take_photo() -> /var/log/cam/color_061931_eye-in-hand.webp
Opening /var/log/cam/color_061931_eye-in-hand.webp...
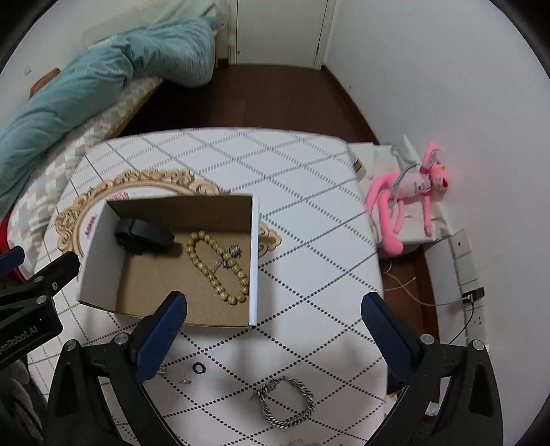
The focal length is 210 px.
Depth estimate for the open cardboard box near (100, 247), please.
17.1 cm
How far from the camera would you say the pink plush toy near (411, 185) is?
57.9 cm
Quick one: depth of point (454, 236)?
51.1 cm
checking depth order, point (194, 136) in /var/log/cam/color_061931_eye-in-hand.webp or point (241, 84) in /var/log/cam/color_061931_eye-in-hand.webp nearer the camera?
point (194, 136) in /var/log/cam/color_061931_eye-in-hand.webp
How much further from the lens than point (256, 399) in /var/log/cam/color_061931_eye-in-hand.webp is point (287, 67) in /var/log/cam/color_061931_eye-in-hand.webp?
142.7 cm
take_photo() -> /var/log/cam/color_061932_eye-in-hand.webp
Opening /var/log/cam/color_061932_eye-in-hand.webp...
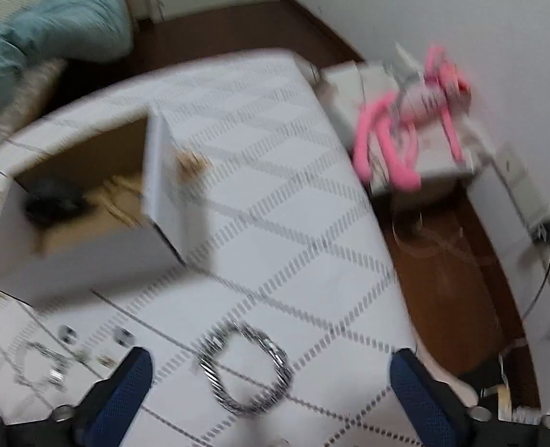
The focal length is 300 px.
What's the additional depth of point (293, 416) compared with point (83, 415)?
10.9 cm
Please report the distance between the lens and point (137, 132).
23.4 cm
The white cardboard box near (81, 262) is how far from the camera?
17.6 cm
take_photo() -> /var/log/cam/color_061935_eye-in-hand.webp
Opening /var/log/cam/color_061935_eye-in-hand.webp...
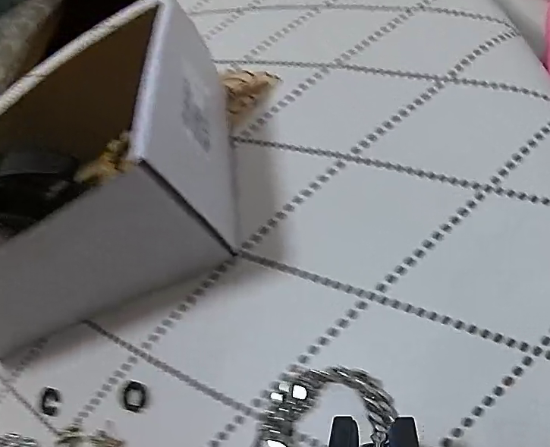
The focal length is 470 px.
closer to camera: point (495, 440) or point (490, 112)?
point (495, 440)
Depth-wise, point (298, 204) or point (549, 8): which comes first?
point (298, 204)
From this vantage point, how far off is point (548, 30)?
49.6 cm
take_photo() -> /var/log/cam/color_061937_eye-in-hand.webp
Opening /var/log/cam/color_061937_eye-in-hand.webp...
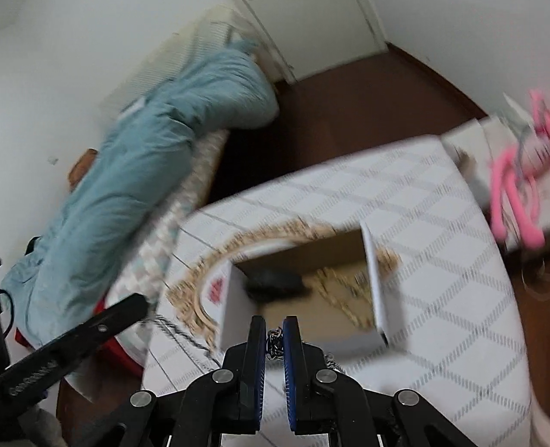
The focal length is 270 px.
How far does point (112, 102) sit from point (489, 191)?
273.9 cm
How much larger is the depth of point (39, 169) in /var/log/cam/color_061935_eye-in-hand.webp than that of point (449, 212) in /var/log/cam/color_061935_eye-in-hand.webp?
7.5 cm
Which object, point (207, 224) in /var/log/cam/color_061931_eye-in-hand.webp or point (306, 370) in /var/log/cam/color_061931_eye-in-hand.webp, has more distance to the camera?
point (207, 224) in /var/log/cam/color_061931_eye-in-hand.webp
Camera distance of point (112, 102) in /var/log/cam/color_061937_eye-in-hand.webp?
197.8 cm
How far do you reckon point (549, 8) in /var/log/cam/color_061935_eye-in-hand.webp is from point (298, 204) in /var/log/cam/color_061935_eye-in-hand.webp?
56.1 cm
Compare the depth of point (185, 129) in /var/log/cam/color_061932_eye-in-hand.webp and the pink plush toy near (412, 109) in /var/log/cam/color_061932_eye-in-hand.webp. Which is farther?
the pink plush toy near (412, 109) in /var/log/cam/color_061932_eye-in-hand.webp
